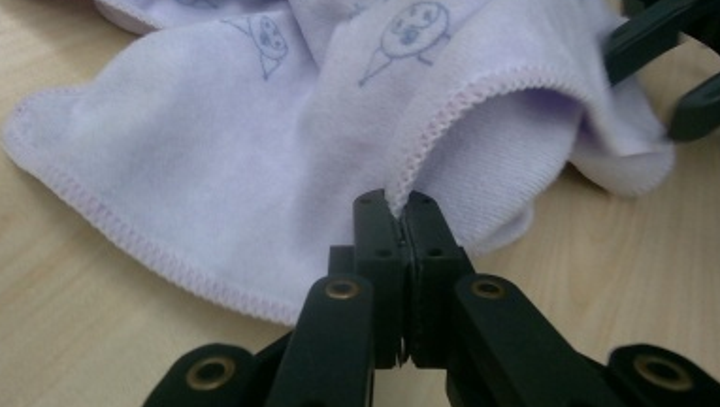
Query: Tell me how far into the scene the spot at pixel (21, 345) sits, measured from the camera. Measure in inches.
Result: 4 in
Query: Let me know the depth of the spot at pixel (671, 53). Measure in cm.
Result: 32 cm
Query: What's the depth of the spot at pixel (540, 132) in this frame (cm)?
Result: 12 cm
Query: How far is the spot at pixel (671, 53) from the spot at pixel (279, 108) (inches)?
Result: 13 in
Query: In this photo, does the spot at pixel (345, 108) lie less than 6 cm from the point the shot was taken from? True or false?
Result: False
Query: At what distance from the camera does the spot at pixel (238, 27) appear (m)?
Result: 0.17 m
